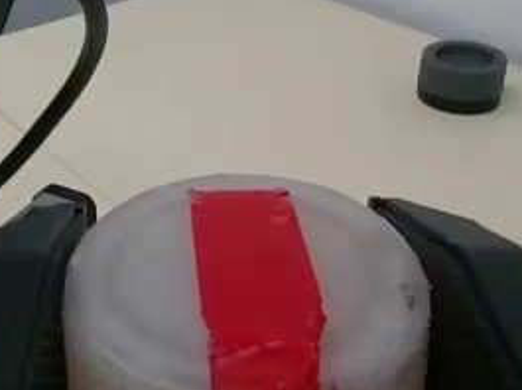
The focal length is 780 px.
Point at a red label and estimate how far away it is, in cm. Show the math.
Position in the image: (259, 280)
Edge pixels: (209, 351), (319, 344)
Size in pixels = √((319 − 209)² + (351 − 344)²) = 110 px
Actual size ≈ 1.0 cm
Distance = focal length × actual size / size in pixels = 780 × 1.0 / 110 = 7.1 cm
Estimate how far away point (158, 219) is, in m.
0.09
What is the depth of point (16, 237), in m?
0.09
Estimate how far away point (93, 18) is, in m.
0.18
